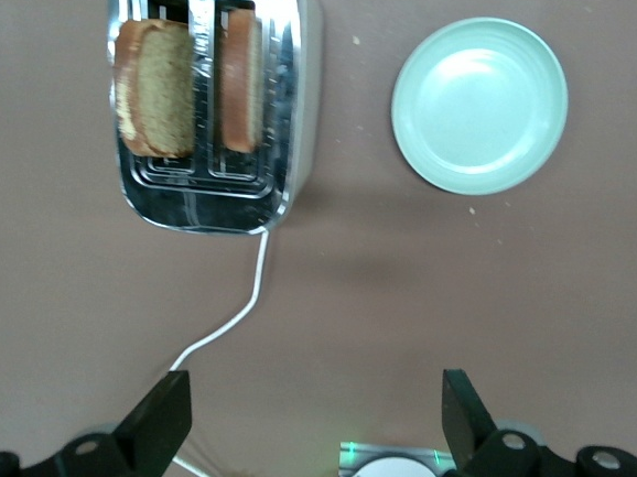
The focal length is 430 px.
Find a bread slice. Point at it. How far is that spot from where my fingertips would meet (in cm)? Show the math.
Where the fingertips would meet: at (318, 378), depth ≈ 16.4 cm
Bread slice: at (154, 47), depth ≈ 31.2 cm
Ahead = object depth - fingertip depth = 31.2 - 16.4 = 14.8 cm
Right of the fingertips ≈ -13.0 cm
Down from the fingertips ≈ -18.7 cm
Distance = sqrt(ahead^2 + right^2 + down^2) = sqrt(14.8^2 + (-13.0)^2 + (-18.7)^2) = 27.2 cm
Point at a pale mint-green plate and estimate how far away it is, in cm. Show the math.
Position in the image: (479, 96)
Edge pixels: (480, 18), (480, 194)
Span in the image = 194 - 18 = 176 px
Actual span ≈ 20.0 cm
Distance from the camera = focal length * actual span / span in the image = 430 * 20.0 / 176 = 48.9 cm
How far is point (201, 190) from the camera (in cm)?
36.3
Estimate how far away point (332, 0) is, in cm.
48.3
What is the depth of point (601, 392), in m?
0.622
